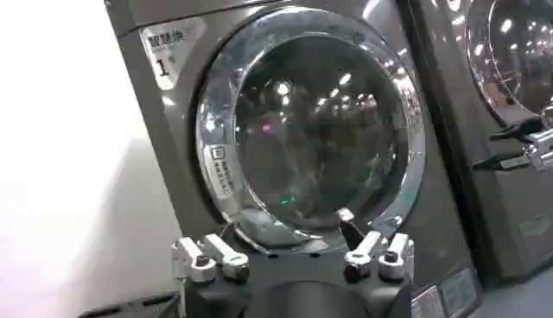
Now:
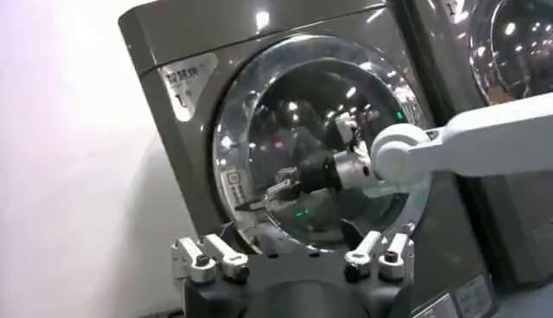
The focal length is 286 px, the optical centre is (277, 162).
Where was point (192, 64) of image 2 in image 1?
[177, 28]
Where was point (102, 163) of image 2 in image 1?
[78, 141]
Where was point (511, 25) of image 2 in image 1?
[508, 22]
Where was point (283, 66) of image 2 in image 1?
[277, 38]
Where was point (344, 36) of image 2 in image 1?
[341, 13]
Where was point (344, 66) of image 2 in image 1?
[340, 45]
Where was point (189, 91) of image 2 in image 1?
[173, 57]
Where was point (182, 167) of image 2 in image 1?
[162, 140]
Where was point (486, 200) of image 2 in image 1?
[476, 192]
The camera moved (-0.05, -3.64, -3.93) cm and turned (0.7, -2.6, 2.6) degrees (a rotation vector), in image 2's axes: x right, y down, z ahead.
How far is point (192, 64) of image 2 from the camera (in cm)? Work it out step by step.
Match in image 1: (177, 28)
Lens distortion: small
Corrected for the turn = (177, 28) rotated by (-0.7, 2.6, -2.6) degrees = (186, 38)
Disparity in y = 38 − 64 = -26 px
Pixels from centre = 38 − 162 = -124 px
Depth = (focal length × move down − pixels from centre × move ahead) ÷ disparity = (286 × (-3.64) − (-124) × (-3.93)) ÷ (-26) = (-1041.04 − 487.32) ÷ (-26) = -1528.36 ÷ (-26) = 58.8 cm
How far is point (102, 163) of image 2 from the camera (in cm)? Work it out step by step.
Match in image 1: (78, 141)
Lens distortion: small
Corrected for the turn = (78, 141) rotated by (-0.7, 2.6, -2.6) degrees = (96, 154)
Disparity in y = 154 − 163 = -9 px, too small to triangulate
Depth ≈ 114.5 cm
